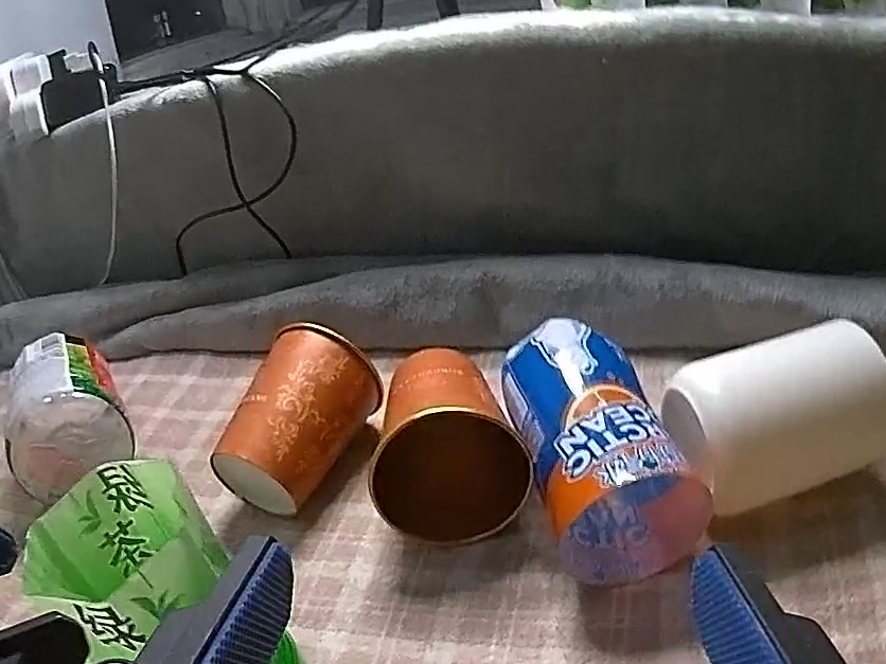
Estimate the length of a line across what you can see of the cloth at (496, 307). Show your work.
Physical size ≈ 5.5 cm
Edges: (496, 259), (496, 347)
Size in pixels = 347 - 259 = 88 px
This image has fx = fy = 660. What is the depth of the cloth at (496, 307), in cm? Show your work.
Distance from the camera = focal length · physical size / size in pixels = 660 · 5.5 / 88 = 41.2 cm
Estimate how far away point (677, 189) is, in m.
0.381
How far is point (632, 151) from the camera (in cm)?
37.3
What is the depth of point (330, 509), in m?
0.325
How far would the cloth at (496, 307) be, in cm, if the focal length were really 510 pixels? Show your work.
Distance from the camera = focal length · physical size / size in pixels = 510 · 5.5 / 88 = 31.9 cm
